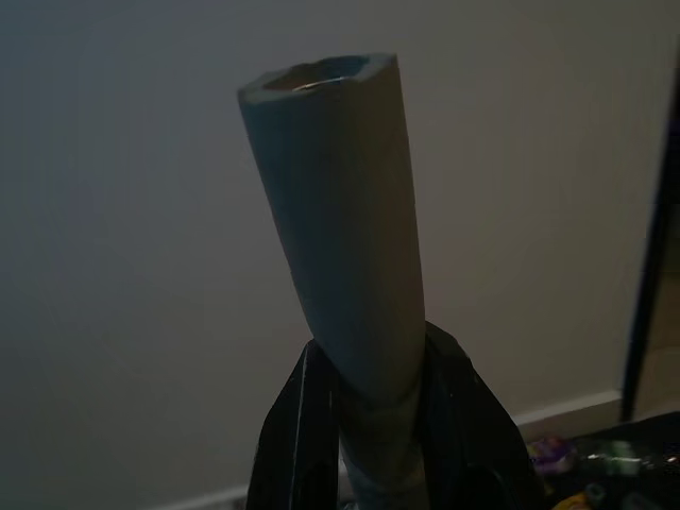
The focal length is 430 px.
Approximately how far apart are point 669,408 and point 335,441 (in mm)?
926

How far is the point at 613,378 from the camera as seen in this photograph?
71.5 cm

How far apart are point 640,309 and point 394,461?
2.311ft

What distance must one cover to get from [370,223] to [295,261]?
1.4 cm

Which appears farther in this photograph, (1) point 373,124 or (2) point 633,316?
(2) point 633,316

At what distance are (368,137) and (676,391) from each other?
0.96 metres

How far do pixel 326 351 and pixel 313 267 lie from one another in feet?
0.06

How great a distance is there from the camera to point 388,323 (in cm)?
7.3

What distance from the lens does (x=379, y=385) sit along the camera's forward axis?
0.262 feet

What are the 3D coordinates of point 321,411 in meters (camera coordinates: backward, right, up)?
(-0.070, -0.003, -0.026)

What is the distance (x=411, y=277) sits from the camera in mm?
73

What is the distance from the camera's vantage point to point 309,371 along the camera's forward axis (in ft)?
0.26

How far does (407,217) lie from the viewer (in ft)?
0.22

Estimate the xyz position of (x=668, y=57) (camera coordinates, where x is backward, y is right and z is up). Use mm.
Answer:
(-469, 361, 210)

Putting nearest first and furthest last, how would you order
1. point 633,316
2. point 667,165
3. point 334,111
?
1. point 334,111
2. point 667,165
3. point 633,316

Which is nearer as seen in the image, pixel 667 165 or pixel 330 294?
pixel 330 294

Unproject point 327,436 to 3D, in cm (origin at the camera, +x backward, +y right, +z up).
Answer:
(-6.7, -0.2, -2.9)

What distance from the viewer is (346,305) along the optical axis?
7.0 cm

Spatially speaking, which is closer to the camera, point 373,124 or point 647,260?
point 373,124

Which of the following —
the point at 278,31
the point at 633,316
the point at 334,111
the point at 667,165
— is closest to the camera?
the point at 334,111

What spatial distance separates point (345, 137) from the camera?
58 mm

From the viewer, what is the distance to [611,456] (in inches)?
26.61

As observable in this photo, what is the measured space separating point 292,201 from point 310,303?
0.063 ft
